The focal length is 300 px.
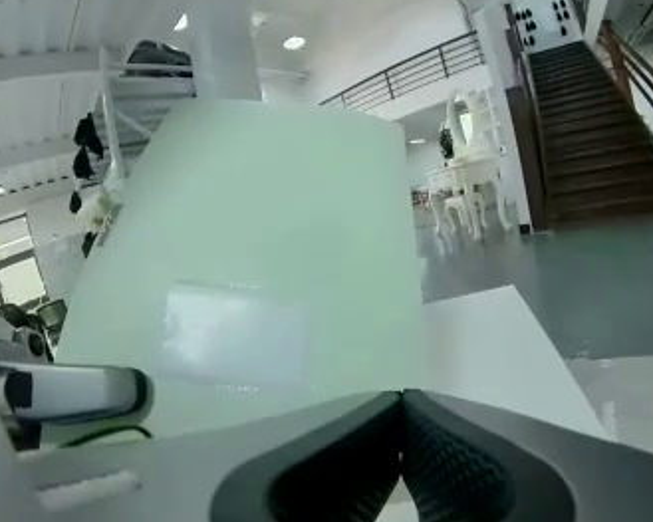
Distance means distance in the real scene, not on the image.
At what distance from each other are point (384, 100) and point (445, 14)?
2472 mm

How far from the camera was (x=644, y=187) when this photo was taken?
5.299 feet

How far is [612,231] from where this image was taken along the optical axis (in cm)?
154.6

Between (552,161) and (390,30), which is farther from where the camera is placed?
(390,30)

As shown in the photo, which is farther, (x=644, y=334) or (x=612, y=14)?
(x=612, y=14)

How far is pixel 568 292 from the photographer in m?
1.150

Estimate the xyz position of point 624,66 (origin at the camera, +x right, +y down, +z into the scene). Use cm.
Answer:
(352.6, -249.1, 210.6)

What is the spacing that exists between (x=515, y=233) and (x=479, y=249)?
1.474 ft

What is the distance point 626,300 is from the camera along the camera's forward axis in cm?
87.2

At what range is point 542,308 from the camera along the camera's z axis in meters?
1.133

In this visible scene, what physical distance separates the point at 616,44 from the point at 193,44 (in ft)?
15.007

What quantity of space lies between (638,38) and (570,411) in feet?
19.049

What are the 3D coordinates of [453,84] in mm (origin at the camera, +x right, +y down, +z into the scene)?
(2575, -3867, 5465)

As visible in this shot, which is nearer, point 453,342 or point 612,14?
point 453,342

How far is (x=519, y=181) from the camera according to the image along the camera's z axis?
84.90 inches

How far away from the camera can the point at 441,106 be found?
595.7 cm

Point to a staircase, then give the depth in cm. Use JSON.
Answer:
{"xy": [596, 139], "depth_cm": 222.2}

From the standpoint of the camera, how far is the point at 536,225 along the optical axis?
2.139 m
